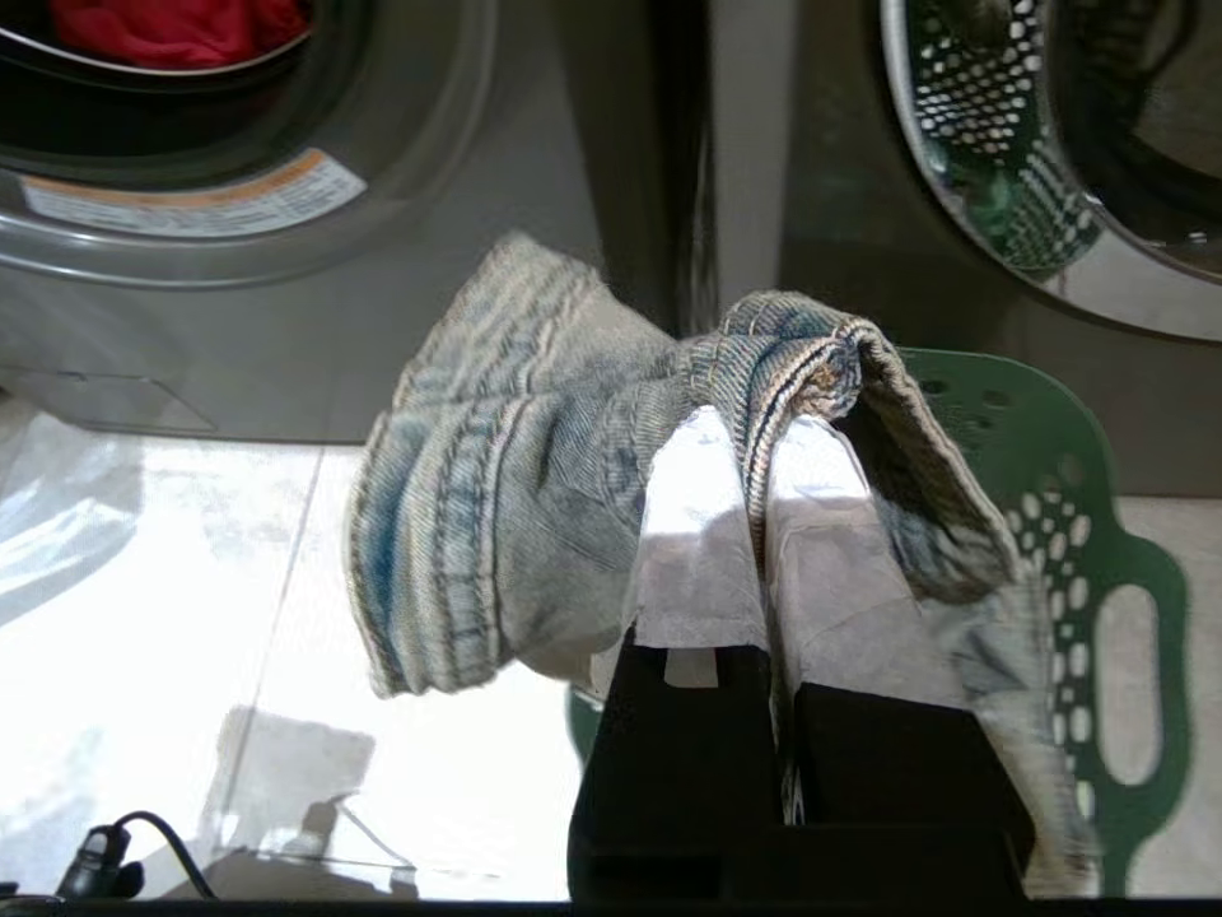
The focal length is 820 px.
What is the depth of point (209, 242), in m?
0.568
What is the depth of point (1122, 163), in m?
0.395
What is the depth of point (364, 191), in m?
0.529
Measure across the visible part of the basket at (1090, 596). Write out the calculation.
Physical size ≈ 25.7 cm
Edges: (1002, 357), (1170, 813)
Size in the image = √((1170 - 1002)² + (813 - 357)²) = 486 px
